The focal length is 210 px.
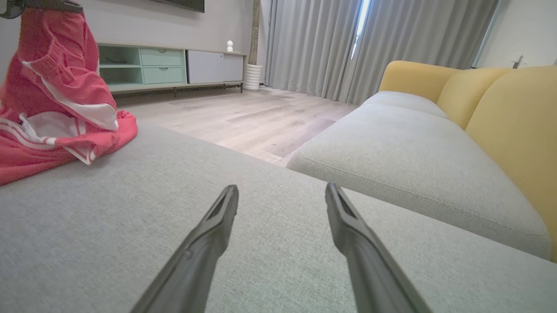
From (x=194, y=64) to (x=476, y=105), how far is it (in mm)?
2349

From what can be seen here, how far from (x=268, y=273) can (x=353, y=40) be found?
12.218 ft

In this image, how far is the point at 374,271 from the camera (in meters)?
0.06

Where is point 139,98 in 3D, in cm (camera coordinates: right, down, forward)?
(-138.4, -75.0, 210.4)

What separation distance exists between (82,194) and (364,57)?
3.67m

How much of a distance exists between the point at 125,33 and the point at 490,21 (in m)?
3.95

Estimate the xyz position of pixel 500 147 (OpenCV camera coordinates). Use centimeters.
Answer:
(78.9, -9.4, 72.9)

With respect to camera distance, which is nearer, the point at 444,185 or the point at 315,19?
the point at 444,185

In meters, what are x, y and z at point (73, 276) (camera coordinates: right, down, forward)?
(-0.153, 0.076, 0.152)

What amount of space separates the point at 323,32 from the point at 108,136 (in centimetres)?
373.5

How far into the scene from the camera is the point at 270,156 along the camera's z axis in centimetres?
129.6

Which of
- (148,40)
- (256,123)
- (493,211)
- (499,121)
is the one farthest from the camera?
(148,40)

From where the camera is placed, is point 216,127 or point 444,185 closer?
point 444,185

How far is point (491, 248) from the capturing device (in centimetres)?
25.4

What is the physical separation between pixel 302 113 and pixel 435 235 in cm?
225.5

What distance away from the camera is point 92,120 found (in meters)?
0.28

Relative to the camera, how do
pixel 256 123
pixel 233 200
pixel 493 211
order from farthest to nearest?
1. pixel 256 123
2. pixel 493 211
3. pixel 233 200

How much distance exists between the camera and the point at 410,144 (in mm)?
590

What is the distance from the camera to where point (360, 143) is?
1.843ft

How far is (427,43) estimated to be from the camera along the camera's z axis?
2.70 m

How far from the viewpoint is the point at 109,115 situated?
298 millimetres

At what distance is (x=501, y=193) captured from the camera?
17.20 inches

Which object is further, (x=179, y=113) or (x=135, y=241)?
(x=179, y=113)
